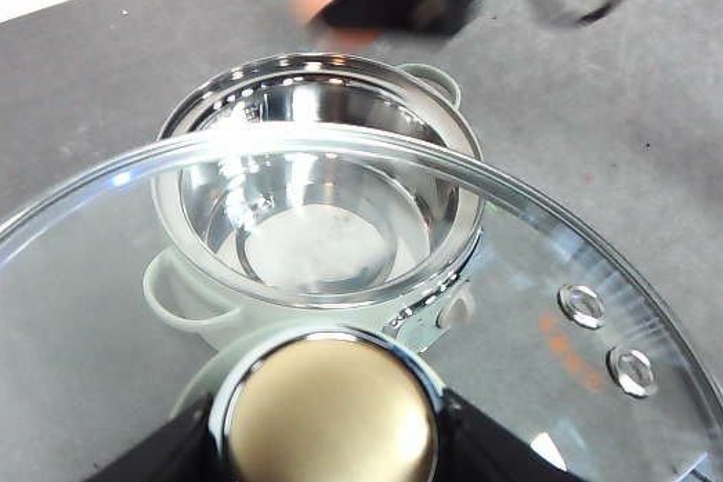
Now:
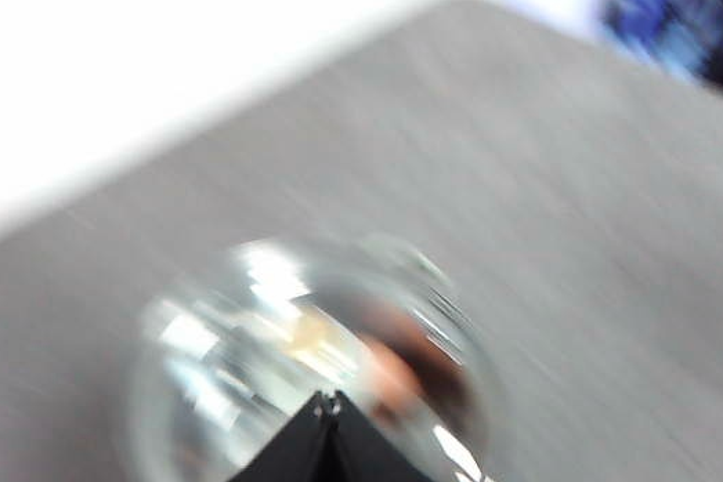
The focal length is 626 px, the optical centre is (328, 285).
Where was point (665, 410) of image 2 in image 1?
[649, 268]
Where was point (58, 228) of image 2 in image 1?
[106, 26]
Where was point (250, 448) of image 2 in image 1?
[262, 234]
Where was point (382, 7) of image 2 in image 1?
out of view
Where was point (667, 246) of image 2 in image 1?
[691, 129]
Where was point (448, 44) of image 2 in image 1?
out of view
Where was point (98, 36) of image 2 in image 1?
out of view
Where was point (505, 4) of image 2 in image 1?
out of view
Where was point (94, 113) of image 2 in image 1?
out of view
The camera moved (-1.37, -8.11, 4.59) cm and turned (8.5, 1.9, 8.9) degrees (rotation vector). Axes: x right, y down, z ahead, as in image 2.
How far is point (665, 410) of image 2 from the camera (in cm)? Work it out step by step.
Same point in image 1: (649, 268)
Lens distortion: small
With the camera's turn undone = (649, 268) rotated by (-8.5, -1.9, -8.9) degrees = (624, 313)
Shift in y = 313 - 410 = -97 px
Pixels from centre = 313 - 285 = 28 px
Depth = (focal length × move down - pixels from centre × move ahead) / shift = (626 × (-8.11) - 28 × 4.59) / (-97) = (-5076.86 - 128.52) / (-97) = -5205.38 / (-97) = 53.7 cm
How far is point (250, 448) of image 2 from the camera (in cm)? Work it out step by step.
Same point in image 1: (262, 234)
Lens distortion: small
With the camera's turn undone = (262, 234) rotated by (-8.5, -1.9, -8.9) degrees = (241, 339)
Shift in y = 339 - 448 = -109 px
Pixels from centre = 339 - 285 = 54 px
Depth = (focal length × move down - pixels from centre × move ahead) / shift = (626 × (-8.11) - 54 × 4.59) / (-109) = (-5076.86 - 247.86) / (-109) = -5324.72 / (-109) = 48.9 cm
